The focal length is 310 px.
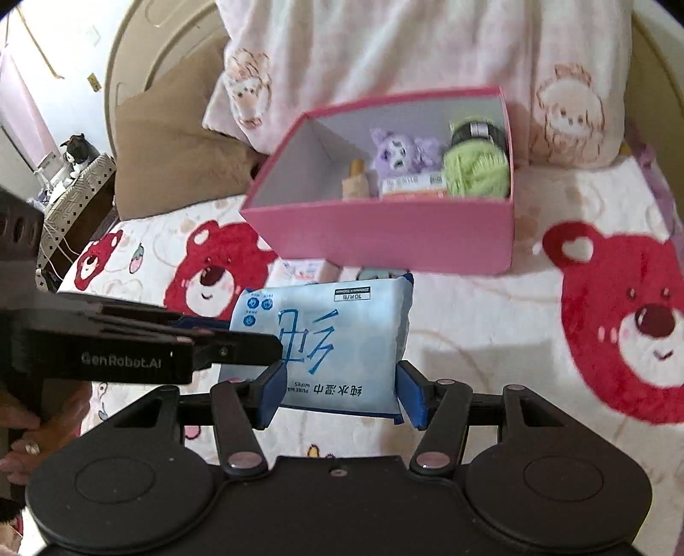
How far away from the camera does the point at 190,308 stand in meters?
0.441

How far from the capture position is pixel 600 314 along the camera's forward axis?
21.9 cm

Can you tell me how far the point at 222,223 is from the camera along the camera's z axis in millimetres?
521

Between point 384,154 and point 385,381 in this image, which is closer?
point 385,381

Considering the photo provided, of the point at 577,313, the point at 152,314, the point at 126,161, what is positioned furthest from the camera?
the point at 126,161

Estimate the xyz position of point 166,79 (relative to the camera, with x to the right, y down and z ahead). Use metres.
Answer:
(-0.396, -0.495, 0.521)

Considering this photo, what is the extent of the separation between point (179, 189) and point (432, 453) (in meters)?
0.684

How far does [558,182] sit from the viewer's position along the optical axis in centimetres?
30.7

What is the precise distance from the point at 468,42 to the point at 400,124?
0.151 meters

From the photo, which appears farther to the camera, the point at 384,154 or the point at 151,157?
the point at 151,157

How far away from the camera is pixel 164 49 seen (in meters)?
0.505

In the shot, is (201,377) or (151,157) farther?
(151,157)

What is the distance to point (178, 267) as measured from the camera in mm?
510

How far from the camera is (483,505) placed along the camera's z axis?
0.137 feet

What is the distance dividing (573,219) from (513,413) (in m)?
0.318

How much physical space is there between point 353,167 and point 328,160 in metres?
0.076

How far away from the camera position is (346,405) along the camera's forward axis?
0.139 metres

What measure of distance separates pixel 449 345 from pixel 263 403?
215 mm

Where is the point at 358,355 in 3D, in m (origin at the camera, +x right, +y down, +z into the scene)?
(0.008, 0.027, 0.141)

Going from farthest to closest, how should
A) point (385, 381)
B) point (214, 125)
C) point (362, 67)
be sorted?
point (214, 125)
point (362, 67)
point (385, 381)

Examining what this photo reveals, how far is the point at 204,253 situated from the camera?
1.631ft

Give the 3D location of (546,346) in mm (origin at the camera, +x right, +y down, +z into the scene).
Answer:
(181, 44, 233)

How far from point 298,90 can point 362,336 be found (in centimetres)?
40.7
